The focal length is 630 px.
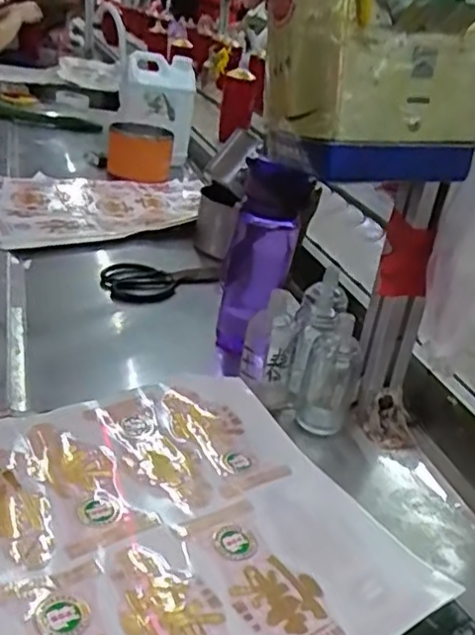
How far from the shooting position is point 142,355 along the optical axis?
5.158 ft

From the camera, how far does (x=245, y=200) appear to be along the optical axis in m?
0.68

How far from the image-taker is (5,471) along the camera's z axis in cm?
49.1

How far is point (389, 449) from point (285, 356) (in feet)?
0.46

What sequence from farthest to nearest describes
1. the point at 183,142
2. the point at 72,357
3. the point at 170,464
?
the point at 72,357, the point at 183,142, the point at 170,464

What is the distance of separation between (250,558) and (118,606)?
0.11 meters

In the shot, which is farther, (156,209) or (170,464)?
(156,209)

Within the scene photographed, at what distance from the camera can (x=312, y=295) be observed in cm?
67.1

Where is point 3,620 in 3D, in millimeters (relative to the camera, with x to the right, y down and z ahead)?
(-145, 188, 391)

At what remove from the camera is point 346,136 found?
46.7cm

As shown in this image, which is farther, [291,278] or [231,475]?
[291,278]

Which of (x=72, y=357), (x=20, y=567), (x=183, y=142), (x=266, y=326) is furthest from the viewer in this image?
(x=72, y=357)

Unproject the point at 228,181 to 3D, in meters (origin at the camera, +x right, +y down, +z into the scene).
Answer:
(-0.014, -0.203, 0.946)

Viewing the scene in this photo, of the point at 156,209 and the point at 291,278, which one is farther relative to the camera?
the point at 156,209

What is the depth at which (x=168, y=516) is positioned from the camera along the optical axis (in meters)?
0.50

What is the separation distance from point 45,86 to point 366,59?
1.40m

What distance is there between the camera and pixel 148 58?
130.3cm

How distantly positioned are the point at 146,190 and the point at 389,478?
2.456 ft

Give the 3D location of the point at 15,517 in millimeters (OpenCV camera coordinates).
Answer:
(-163, 147, 463)

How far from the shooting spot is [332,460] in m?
0.63

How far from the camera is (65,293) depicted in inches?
56.48

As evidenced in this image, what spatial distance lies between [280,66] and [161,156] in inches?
29.29

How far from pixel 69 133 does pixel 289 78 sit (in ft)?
3.54
